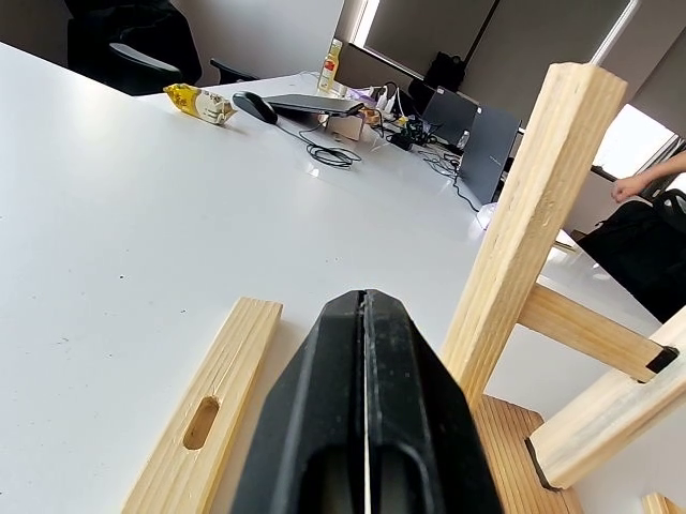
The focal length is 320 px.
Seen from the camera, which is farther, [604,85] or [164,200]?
[164,200]

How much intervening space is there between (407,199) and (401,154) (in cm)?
43.1

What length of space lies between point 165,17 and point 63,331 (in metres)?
1.542

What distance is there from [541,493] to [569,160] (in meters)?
0.220

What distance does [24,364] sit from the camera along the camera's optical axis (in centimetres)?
17.2

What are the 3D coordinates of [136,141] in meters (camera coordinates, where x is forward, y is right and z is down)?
(0.410, -0.275, -0.172)

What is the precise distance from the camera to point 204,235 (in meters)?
0.322

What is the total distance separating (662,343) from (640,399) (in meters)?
0.039

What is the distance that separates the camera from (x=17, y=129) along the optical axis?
329 mm

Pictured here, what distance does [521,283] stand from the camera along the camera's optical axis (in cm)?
16.1

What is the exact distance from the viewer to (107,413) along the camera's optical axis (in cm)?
17.1

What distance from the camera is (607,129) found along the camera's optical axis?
5.21 inches

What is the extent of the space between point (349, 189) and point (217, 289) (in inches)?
15.47

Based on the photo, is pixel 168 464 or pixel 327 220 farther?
pixel 327 220

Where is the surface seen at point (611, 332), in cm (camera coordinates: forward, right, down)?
(19.1, 15.0, 3.2)

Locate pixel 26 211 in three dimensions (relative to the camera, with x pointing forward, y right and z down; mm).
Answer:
(253, -258, -53)

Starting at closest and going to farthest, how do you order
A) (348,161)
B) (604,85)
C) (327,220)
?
(604,85), (327,220), (348,161)

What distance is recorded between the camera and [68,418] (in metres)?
0.162

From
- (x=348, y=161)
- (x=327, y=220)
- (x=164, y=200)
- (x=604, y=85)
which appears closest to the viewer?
(x=604, y=85)

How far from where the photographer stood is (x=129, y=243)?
0.892 feet

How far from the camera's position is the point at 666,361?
19.7cm

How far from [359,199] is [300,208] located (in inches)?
6.13

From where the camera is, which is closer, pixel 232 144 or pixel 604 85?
pixel 604 85
